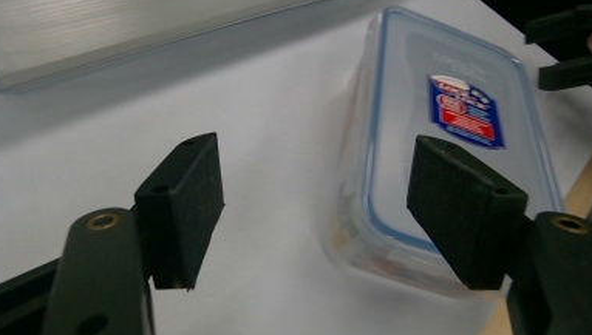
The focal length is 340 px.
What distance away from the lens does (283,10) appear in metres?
0.319

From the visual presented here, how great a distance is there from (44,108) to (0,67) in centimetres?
3.4

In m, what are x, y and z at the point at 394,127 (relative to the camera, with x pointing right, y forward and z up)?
(0.055, 0.188, 0.022)

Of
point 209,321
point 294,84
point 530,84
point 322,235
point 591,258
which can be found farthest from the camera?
point 530,84

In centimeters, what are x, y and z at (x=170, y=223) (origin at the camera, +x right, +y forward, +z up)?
(-2.8, 7.5, -1.3)

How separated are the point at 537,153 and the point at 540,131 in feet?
0.078

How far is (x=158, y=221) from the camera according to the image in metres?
0.075

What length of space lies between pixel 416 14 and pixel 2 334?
288 mm

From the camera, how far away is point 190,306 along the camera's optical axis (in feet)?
0.591

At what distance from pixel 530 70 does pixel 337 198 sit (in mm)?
330

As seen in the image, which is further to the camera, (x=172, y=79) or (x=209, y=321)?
(x=172, y=79)

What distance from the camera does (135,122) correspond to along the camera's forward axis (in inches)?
8.77

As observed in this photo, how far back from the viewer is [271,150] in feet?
0.804

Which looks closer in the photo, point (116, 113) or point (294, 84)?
point (116, 113)

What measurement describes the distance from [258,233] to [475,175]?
15.2 cm

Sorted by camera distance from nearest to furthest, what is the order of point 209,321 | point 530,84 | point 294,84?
point 209,321
point 294,84
point 530,84

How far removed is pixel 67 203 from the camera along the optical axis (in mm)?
187

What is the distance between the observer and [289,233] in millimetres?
217

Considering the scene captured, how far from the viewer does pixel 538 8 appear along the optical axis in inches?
20.15

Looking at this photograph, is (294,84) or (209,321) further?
(294,84)

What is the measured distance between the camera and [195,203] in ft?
0.281

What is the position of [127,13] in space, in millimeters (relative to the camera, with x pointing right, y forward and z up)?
(-130, 255, 119)

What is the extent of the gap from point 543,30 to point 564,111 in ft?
0.324
